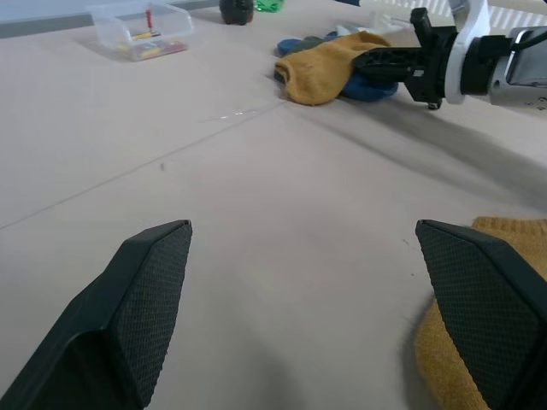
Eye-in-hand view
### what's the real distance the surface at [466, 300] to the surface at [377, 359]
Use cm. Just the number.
8.0

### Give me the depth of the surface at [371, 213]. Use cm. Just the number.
21.7

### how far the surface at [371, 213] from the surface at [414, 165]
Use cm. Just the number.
8.1

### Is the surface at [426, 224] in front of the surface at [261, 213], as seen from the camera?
yes

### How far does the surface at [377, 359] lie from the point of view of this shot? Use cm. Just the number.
14.3

